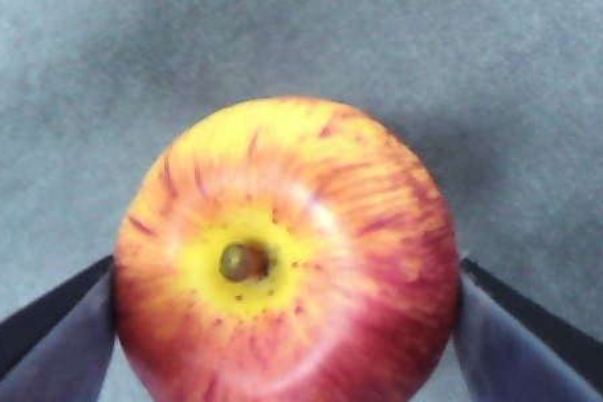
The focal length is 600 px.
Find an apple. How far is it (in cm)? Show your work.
Position in the image: (285, 256)
Edge pixels: (115, 295), (457, 250)
Apparent size = sqrt((457 - 115)^2 + (295 - 250)^2) = 345 px
Real size ≈ 7.0 cm
Distance from the camera = focal length * real size / apparent size = 600 * 7.0 / 345 = 12.2 cm
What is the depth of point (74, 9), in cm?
18.4
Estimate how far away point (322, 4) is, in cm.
17.9
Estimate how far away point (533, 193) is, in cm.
17.0
